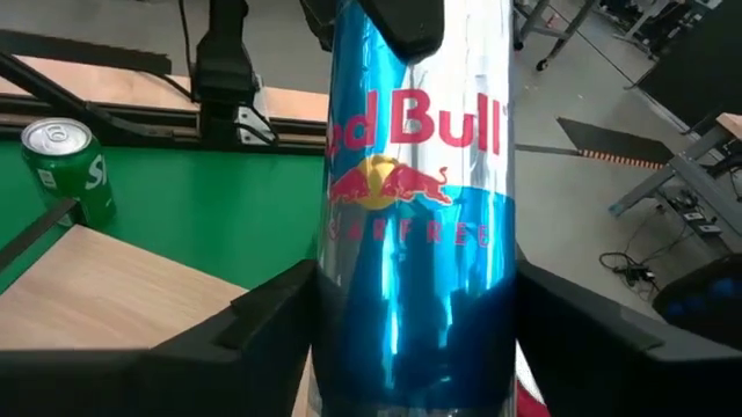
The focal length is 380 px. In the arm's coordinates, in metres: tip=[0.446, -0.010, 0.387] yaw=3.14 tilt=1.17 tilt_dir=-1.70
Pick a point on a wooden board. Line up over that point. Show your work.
Wooden board: pixel (104, 295)
Going straight down, the gripper lands at: (408, 273)
Offset right in the image ≈ -0.160 m
Offset up in the image ≈ 0.089 m, ignoring height (the point only appears below the landing spot because of the viewpoint)
Image right, in the arm's axes = (cos(yaw), sin(yaw)) = (cos(3.14), sin(3.14)) = (-1.000, 0.002)
Image up, in the arm's axes = (-sin(yaw), cos(yaw)) = (-0.002, -1.000)
Move = offset right · image right + offset up · image up = -0.160 · (-1.000, 0.002) + 0.089 · (-0.002, -1.000) = (0.160, -0.089) m
Target = tip + move = (0.446, -0.010) + (0.160, -0.089) = (0.606, -0.099) m
Distance to move = √(0.160² + (-0.089)²) = 0.183 m
Lined up before moving (within 0.02 m)? 0.183 ≥ 0.02, so no
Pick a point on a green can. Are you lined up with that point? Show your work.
Green can: pixel (63, 152)
Going straight down, the gripper lands at: (408, 273)
Offset right in the image ≈ -0.264 m
Offset up in the image ≈ 0.232 m
Image right, in the arm's axes = (cos(yaw), sin(yaw)) = (cos(3.14), sin(3.14)) = (-1.000, 0.002)
Image up, in the arm's axes = (-sin(yaw), cos(yaw)) = (-0.002, -1.000)
Move = offset right · image right + offset up · image up = -0.264 · (-1.000, 0.002) + 0.232 · (-0.002, -1.000) = (0.264, -0.233) m
Target = tip + move = (0.446, -0.010) + (0.264, -0.233) = (0.710, -0.243) m
Distance to move = √(0.264² + (-0.233)²) = 0.352 m
Lined up (within 0.02 m)? 0.352 ≥ 0.02, so no
